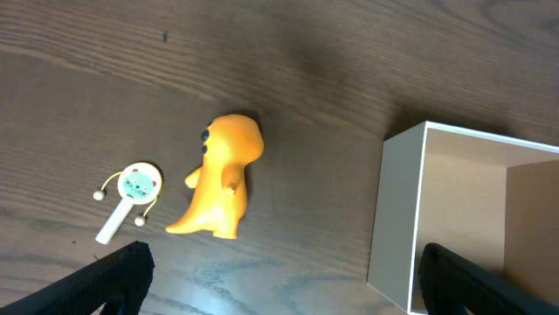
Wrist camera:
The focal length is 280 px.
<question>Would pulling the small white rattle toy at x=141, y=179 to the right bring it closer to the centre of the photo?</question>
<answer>yes</answer>
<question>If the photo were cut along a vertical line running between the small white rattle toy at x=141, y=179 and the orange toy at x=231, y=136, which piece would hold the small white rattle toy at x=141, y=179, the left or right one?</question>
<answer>left</answer>
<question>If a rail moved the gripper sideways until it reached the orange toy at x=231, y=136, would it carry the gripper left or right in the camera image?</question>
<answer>left</answer>
